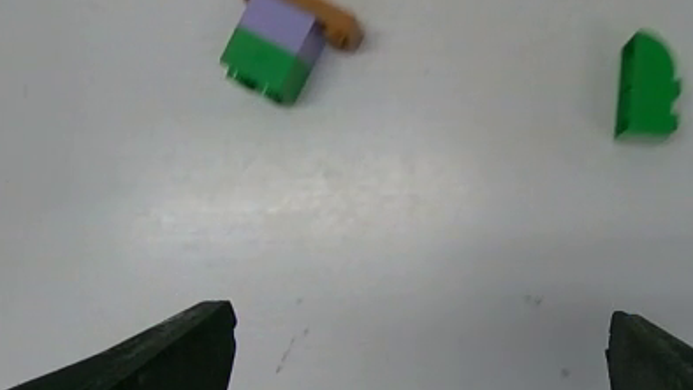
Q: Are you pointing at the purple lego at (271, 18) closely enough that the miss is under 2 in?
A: No
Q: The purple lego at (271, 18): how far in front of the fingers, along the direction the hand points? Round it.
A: 20 cm
